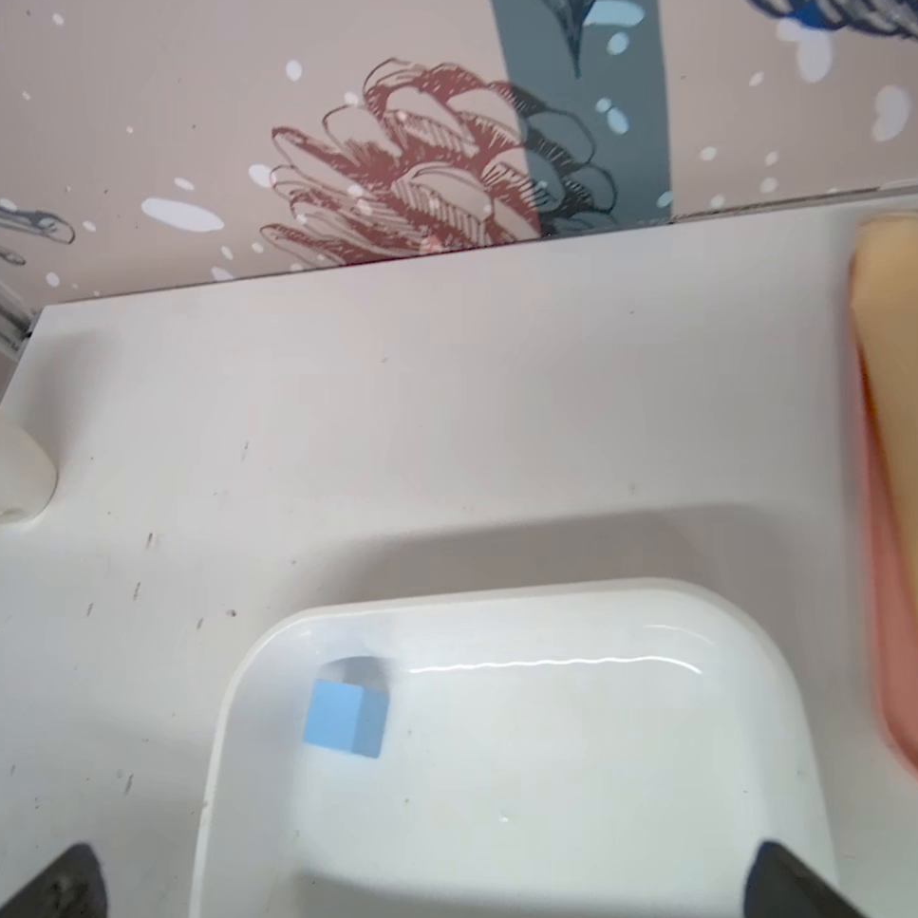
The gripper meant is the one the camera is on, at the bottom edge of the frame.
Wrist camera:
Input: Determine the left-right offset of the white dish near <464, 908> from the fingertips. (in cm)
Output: right: 1.7 cm
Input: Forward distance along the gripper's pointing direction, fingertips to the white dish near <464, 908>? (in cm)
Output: around 12.4 cm
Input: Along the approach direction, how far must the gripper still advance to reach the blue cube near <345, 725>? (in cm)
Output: around 17.4 cm
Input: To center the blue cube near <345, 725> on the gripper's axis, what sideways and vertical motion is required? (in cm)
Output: left: 4.1 cm / down: 13.8 cm
